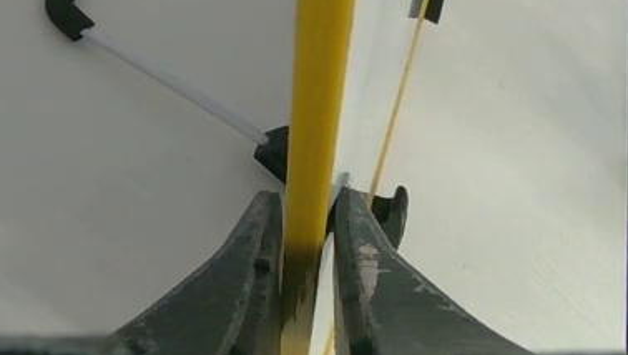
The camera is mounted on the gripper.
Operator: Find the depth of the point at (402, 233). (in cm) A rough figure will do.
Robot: Approx. 34 cm
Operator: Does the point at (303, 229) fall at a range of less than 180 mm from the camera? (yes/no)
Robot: Yes
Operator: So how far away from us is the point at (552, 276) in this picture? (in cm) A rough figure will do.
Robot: Approx. 41 cm
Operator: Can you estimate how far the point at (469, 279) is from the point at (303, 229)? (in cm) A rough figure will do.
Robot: Approx. 26 cm
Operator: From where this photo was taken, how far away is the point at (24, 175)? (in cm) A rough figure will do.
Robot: Approx. 24 cm
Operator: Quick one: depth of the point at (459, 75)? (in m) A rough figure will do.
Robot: Approx. 0.43 m
